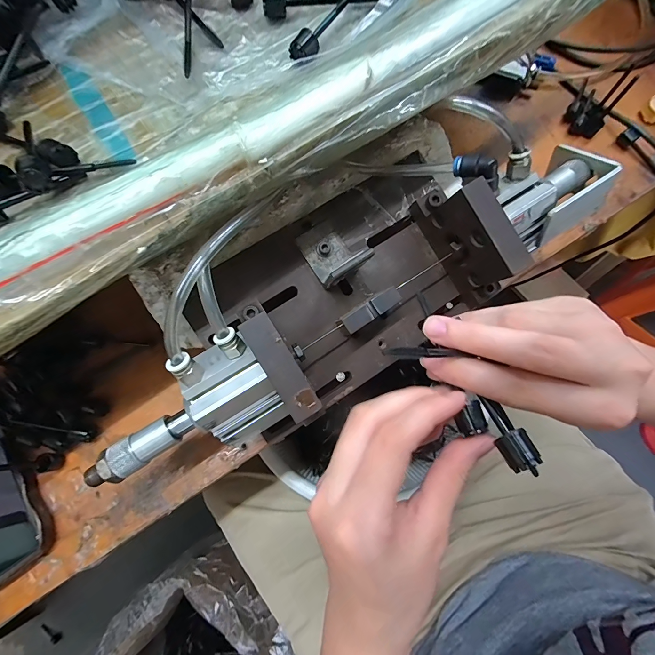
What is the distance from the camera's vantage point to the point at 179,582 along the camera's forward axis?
464mm

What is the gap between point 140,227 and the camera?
0.178m

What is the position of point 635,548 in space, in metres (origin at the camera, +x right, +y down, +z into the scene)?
(0.327, 0.234, 0.343)

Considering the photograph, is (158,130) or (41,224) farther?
(158,130)

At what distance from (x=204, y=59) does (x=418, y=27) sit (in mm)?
142

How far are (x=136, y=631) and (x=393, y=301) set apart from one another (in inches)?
23.03

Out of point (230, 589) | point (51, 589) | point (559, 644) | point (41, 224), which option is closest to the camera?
point (41, 224)

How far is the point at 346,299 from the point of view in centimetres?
27.6

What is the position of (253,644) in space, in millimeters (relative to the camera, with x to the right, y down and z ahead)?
(-103, 442, 450)

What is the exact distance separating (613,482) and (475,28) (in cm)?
47.2

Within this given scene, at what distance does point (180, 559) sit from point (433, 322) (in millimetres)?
565

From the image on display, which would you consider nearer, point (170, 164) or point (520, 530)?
point (170, 164)

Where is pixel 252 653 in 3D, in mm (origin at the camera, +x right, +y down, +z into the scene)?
(-103, 450, 447)

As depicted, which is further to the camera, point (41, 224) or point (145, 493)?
point (145, 493)

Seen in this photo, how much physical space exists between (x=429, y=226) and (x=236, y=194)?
162 millimetres

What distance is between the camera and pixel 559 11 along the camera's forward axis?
0.229 m

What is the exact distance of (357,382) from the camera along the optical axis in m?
0.276

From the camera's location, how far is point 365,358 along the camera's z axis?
0.909 feet

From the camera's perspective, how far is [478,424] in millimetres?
160

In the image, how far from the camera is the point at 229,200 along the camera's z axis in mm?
192

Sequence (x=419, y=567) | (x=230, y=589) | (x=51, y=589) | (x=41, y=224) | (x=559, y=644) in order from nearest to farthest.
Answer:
(x=419, y=567) → (x=41, y=224) → (x=559, y=644) → (x=51, y=589) → (x=230, y=589)

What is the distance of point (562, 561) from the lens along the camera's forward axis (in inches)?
11.73

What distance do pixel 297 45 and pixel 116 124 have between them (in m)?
0.125
